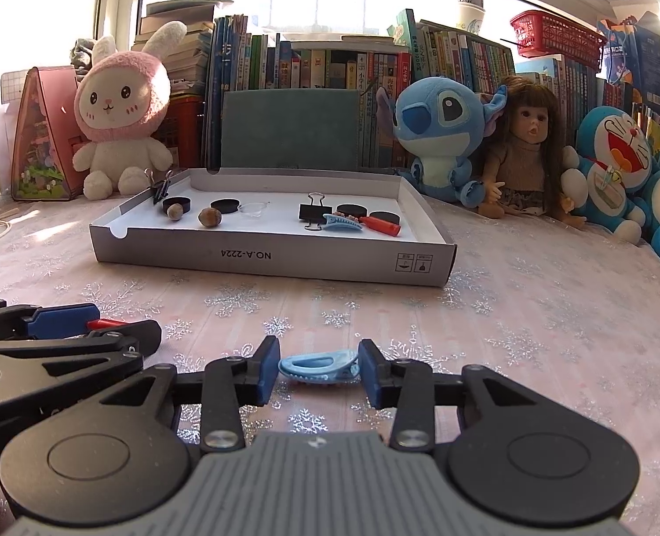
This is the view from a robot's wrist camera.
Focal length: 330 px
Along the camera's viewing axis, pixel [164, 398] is 7.0 cm out.
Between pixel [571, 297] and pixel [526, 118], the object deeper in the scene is pixel [526, 118].
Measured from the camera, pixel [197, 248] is 22.9 cm away.
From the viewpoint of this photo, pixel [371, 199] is 42.1 cm away.
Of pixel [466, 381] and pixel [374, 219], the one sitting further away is pixel [374, 219].
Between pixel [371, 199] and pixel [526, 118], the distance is 27.6 cm.
